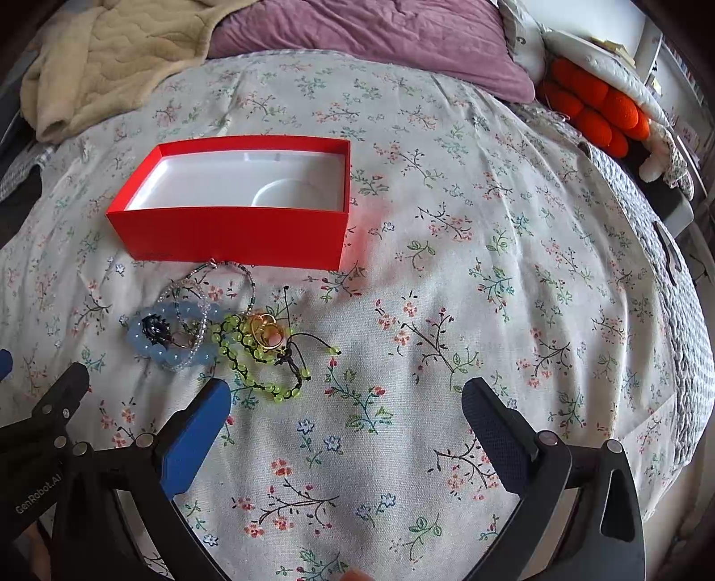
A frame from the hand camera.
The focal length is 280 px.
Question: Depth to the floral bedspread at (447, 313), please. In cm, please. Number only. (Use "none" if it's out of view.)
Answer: 18.7

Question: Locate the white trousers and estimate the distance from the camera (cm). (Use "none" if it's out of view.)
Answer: none

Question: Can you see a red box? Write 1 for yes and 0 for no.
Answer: 1

